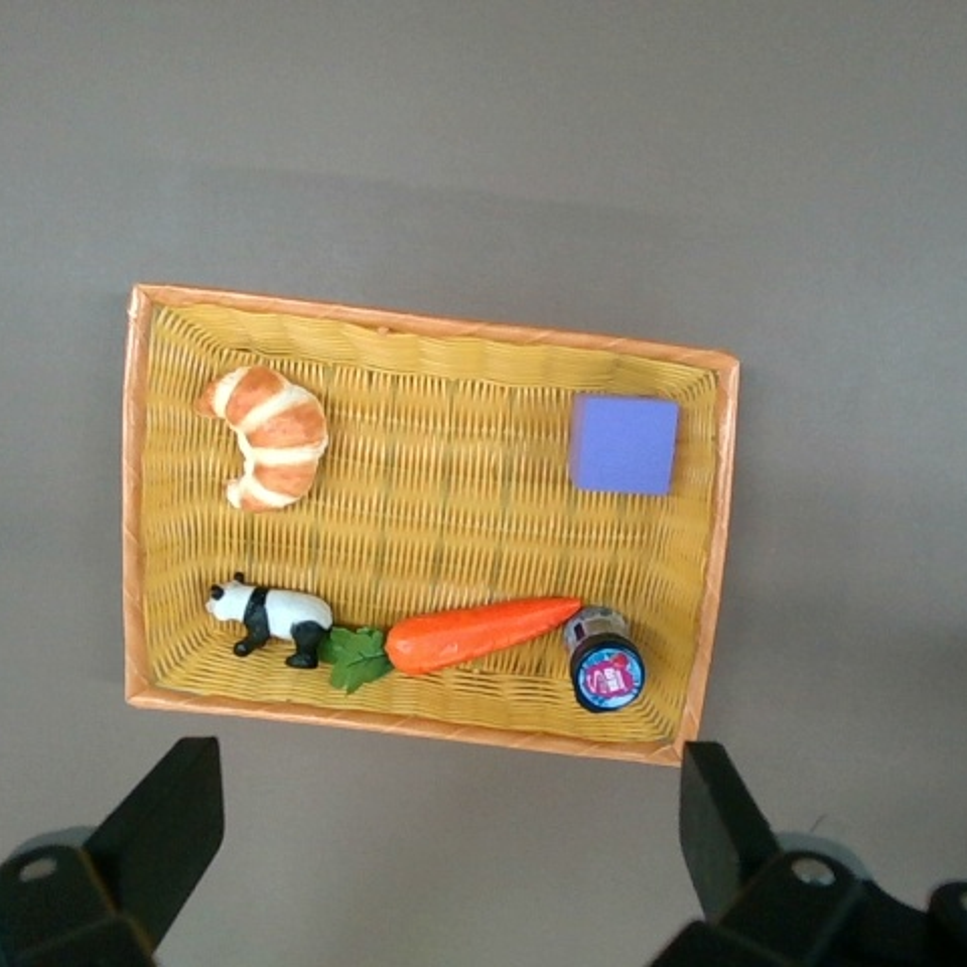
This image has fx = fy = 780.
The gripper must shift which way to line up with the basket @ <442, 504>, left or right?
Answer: left
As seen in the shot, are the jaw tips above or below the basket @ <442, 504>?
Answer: below
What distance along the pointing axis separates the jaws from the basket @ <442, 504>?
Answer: 41.5 cm
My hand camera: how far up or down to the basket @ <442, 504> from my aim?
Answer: 1.7 cm up
